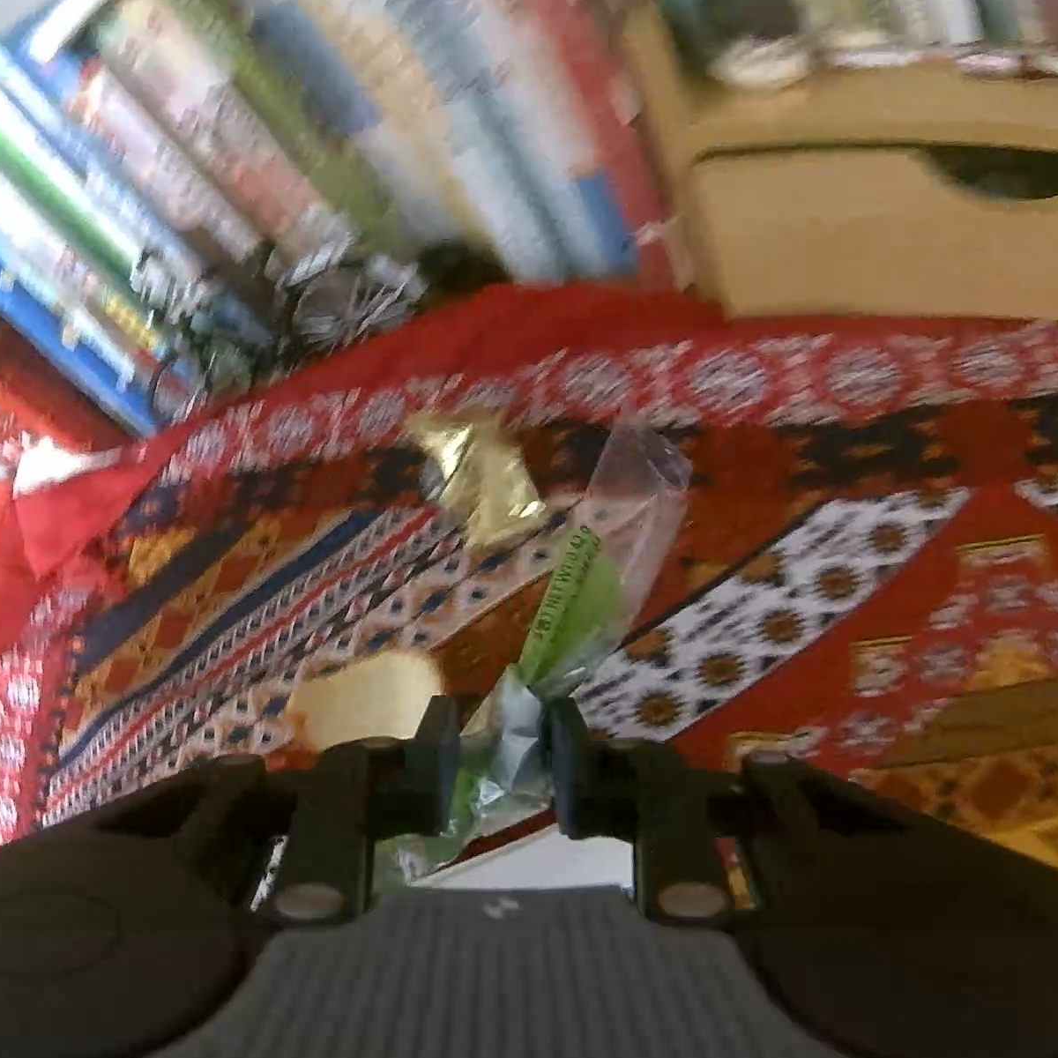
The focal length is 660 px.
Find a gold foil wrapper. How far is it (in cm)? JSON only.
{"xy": [488, 491], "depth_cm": 23.5}
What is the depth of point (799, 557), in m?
0.19
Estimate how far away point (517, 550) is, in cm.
23.7
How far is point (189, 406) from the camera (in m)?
0.34
